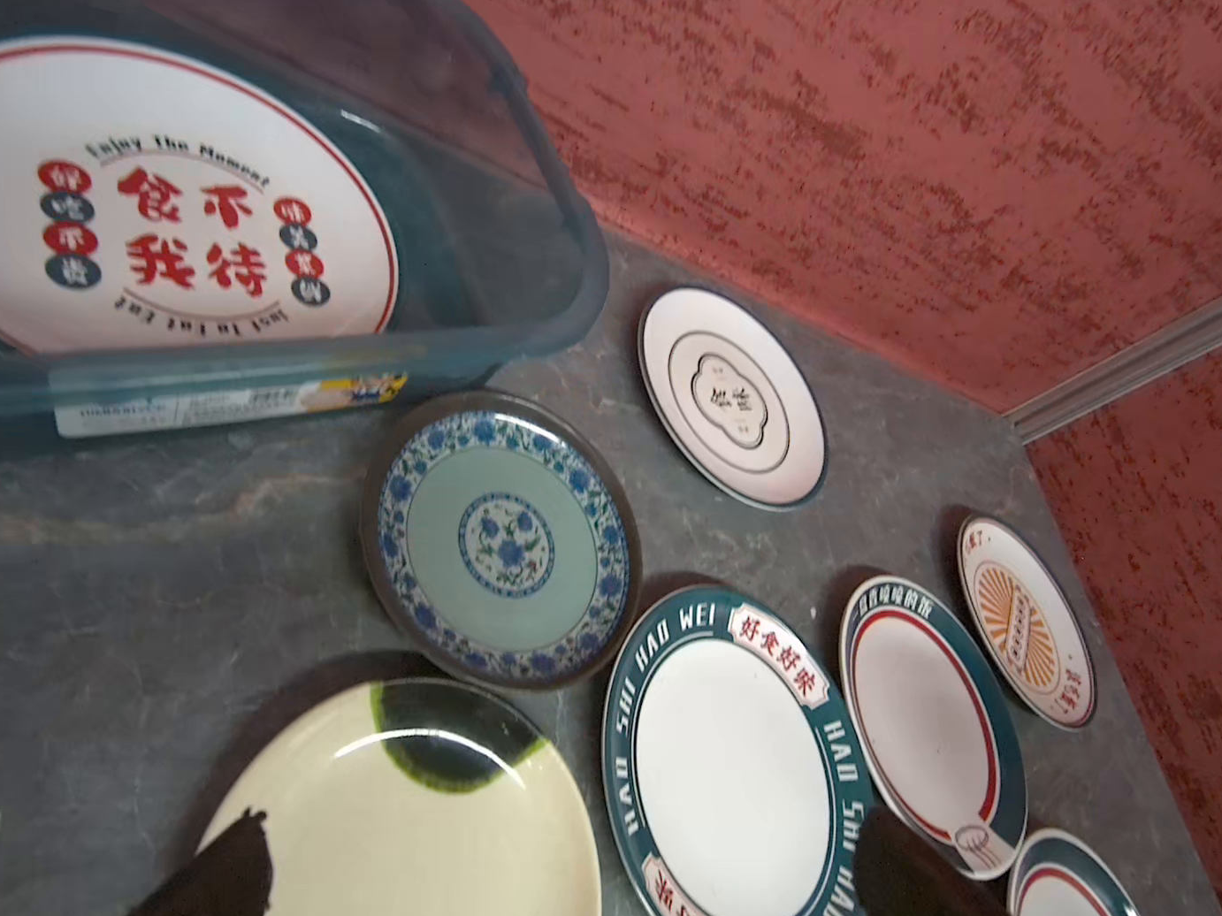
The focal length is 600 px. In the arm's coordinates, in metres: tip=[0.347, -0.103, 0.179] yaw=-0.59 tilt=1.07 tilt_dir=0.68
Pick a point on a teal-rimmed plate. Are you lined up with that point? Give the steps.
Teal-rimmed plate: pixel (737, 779)
Going straight down, the gripper lands at: (345, 871)
Error right in the picture ~ 0.198 m
Error up in the picture ~ 0.040 m
Picture right, in the arm's axes = (cos(yaw), sin(yaw)) = (cos(-0.59), sin(-0.59)) = (0.831, -0.556)
Picture up, in the arm's axes = (-sin(yaw), cos(yaw)) = (0.556, 0.831)
Move = error right * picture right + error up * picture up = 0.198 * (0.831, -0.556) + 0.040 * (0.556, 0.831) = (0.187, -0.077) m
New position = tip + move = (0.347, -0.103) + (0.187, -0.077) = (0.534, -0.180) m
Length of the move = sqrt(0.187**2 + (-0.077)**2) = 0.202 m
Lined up (within 0.02 m)? 0.202 >= 0.02, so no
